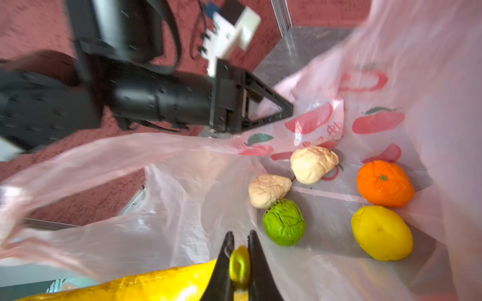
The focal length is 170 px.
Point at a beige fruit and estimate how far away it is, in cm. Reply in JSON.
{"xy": [268, 188], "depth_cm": 32.2}
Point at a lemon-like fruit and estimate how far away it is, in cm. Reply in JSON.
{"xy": [382, 233], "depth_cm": 21.6}
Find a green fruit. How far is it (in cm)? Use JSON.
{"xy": [283, 221], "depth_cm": 28.1}
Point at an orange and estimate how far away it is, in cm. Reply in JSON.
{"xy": [385, 187], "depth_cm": 24.4}
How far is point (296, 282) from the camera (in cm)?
28.0
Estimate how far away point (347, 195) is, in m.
0.299
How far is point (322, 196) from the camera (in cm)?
31.9
